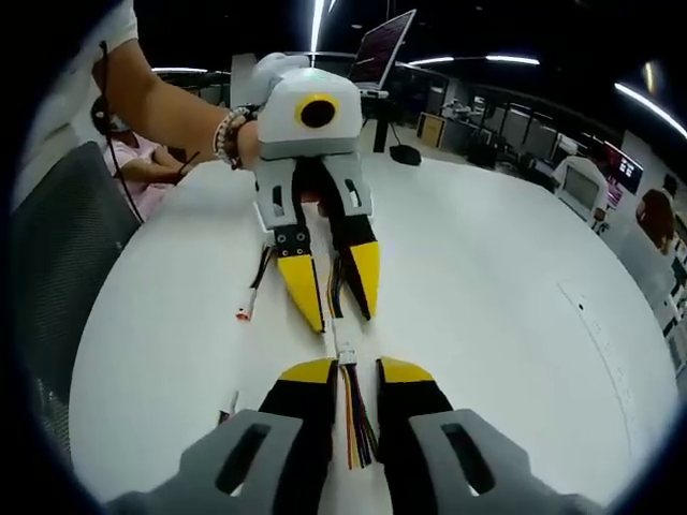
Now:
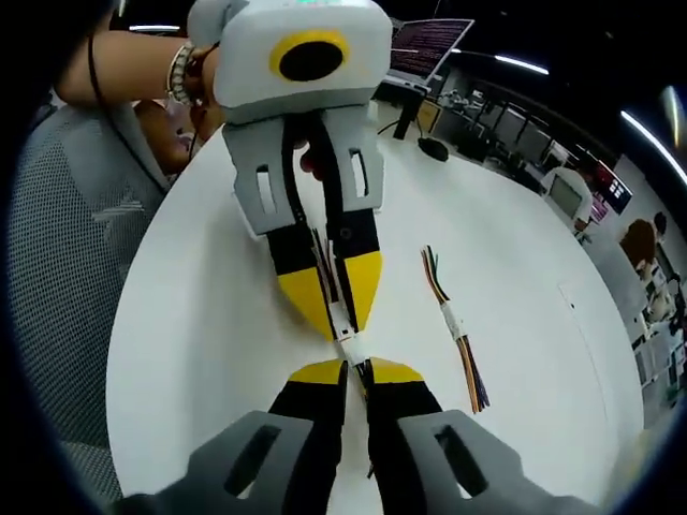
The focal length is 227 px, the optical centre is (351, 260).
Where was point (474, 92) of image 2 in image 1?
[476, 99]
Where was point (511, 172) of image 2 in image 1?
[522, 173]
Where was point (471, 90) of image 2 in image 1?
[472, 97]
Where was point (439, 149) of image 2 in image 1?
[410, 154]
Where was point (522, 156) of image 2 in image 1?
[532, 155]
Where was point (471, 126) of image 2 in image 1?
[478, 133]
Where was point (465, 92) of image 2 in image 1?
[467, 100]
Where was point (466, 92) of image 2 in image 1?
[468, 100]
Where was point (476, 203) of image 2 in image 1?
[445, 202]
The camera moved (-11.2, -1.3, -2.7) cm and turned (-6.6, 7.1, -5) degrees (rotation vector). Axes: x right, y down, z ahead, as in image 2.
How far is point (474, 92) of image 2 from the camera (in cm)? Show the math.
In image 1: (476, 99)
Lens distortion: too large to triangulate
Depth ≈ 336.4 cm
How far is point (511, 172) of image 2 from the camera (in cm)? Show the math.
In image 1: (522, 173)
Lens distortion: too large to triangulate
Depth ≈ 339.6 cm
